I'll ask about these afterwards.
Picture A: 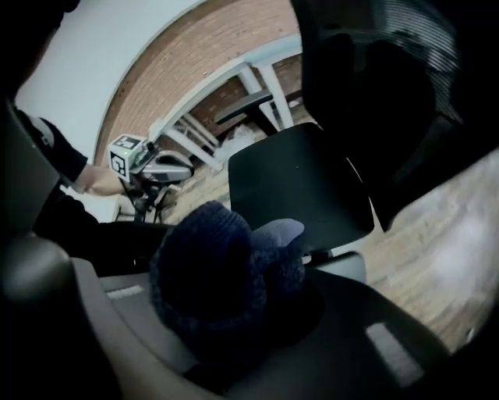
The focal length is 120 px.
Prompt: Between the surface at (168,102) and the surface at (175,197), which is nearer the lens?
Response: Between the surface at (168,102) and the surface at (175,197), the nearer to the camera turns out to be the surface at (168,102).

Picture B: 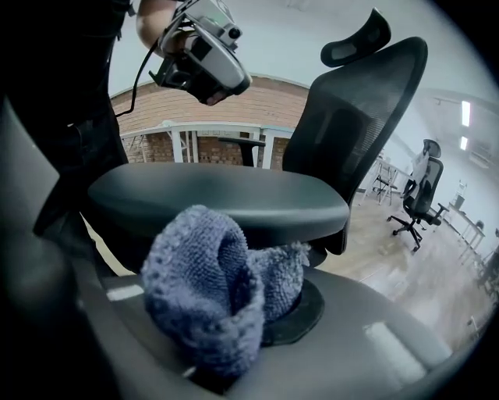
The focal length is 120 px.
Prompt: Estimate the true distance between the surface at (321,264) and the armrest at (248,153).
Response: distance from the surface at (321,264) to the armrest at (248,153) is roughly 849 millimetres

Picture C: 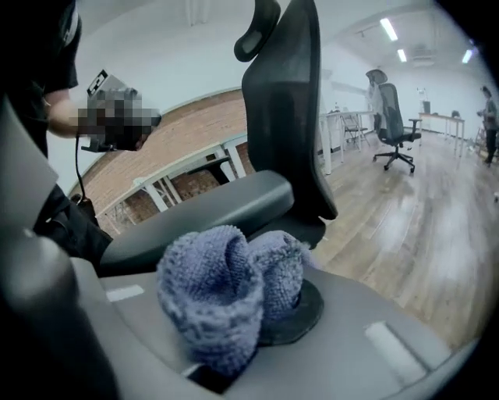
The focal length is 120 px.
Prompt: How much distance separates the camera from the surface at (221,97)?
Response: The range from the camera to the surface at (221,97) is 1279 millimetres.

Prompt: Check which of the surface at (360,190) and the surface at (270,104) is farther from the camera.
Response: For the surface at (360,190) versus the surface at (270,104), the deeper object is the surface at (360,190).

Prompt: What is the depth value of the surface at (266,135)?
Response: From the viewpoint of this photo, the surface at (266,135) is 385 millimetres away.

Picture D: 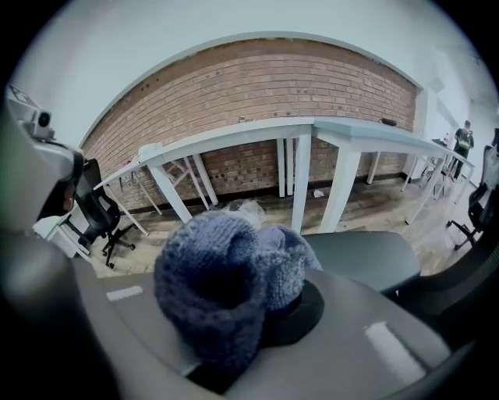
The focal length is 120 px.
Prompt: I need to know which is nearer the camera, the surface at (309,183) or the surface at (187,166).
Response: When the surface at (309,183) and the surface at (187,166) are compared by distance to the camera, the closer is the surface at (187,166).

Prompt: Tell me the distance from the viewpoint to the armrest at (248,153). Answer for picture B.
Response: Along the camera's viewing axis, the armrest at (248,153) is 592 millimetres out.

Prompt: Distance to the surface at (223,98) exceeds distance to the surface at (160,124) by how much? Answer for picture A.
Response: Along the optical axis, the surface at (223,98) is offset behind the surface at (160,124) by 245 millimetres.

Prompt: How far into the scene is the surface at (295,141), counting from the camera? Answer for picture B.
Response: The z-distance from the camera to the surface at (295,141) is 462 millimetres.

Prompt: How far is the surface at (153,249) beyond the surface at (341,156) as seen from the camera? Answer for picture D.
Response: Behind the surface at (341,156), at a greater camera distance, sits the surface at (153,249), by 622 millimetres.

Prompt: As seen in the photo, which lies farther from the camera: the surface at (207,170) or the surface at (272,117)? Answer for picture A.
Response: Of the pair the surface at (207,170) and the surface at (272,117), the one farther out is the surface at (207,170).

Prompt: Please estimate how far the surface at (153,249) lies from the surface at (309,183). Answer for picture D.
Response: A straight line from the surface at (153,249) to the surface at (309,183) would be 1770 millimetres long.

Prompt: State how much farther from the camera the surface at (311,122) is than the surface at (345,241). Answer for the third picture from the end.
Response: Compared with the surface at (345,241), the surface at (311,122) is farther from the lens by 166 millimetres.

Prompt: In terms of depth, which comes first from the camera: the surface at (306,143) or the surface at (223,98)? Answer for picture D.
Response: The nearer to the camera, of the surface at (306,143) and the surface at (223,98), is the surface at (306,143).

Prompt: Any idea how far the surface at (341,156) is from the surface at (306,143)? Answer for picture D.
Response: The surface at (341,156) and the surface at (306,143) are 173 millimetres apart.

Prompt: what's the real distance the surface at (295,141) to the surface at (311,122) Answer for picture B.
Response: The distance from the surface at (295,141) to the surface at (311,122) is 101 millimetres.

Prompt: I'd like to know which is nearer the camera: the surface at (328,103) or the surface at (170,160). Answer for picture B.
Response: The surface at (328,103) and the surface at (170,160) differ in depth, and the closer of them is the surface at (328,103).

